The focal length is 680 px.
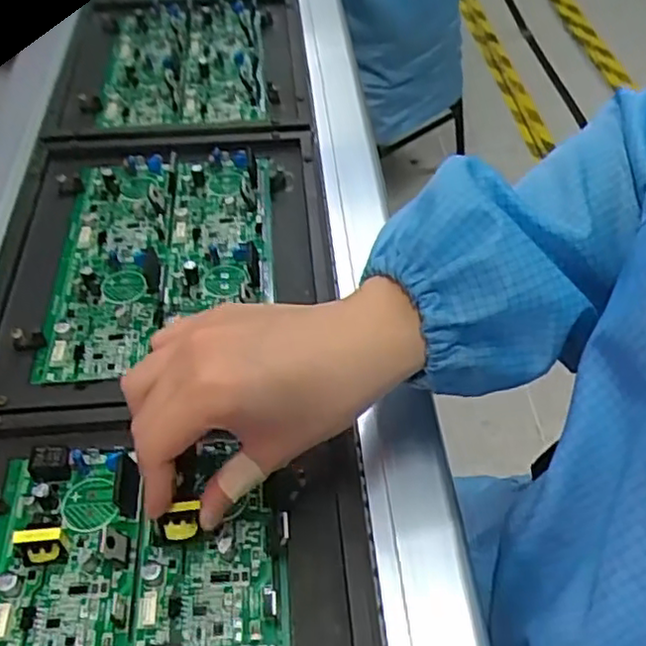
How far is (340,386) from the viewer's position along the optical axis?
1.046 ft

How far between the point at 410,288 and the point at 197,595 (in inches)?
7.24

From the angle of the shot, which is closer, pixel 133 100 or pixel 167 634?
pixel 167 634

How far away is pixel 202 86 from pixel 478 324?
42.9 cm

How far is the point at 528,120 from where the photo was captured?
6.632ft

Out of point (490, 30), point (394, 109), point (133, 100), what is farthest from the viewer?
point (490, 30)

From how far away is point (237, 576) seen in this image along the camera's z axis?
0.344 m

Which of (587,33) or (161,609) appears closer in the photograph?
(161,609)

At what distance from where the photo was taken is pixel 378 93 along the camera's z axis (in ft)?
4.840

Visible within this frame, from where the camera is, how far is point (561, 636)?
0.977ft

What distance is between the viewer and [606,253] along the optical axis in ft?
1.146

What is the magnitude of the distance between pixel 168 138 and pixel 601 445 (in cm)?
41.8

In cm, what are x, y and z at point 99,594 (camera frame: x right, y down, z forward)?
(-11.1, 13.5, 33.8)

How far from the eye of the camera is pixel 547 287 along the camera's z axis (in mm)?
326

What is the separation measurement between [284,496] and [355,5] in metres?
1.116

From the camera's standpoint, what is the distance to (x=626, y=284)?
30.8 centimetres

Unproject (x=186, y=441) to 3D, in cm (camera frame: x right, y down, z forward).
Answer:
(-6.1, 5.3, 30.6)

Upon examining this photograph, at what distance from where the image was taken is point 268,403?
305mm

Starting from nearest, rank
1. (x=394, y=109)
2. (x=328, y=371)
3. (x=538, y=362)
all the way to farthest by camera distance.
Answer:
(x=328, y=371) → (x=538, y=362) → (x=394, y=109)

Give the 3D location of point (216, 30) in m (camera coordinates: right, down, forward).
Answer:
(-0.111, -0.305, 0.711)

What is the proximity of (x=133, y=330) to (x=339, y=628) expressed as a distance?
0.748ft

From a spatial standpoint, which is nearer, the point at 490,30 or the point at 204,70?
the point at 204,70

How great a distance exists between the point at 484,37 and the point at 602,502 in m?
2.318
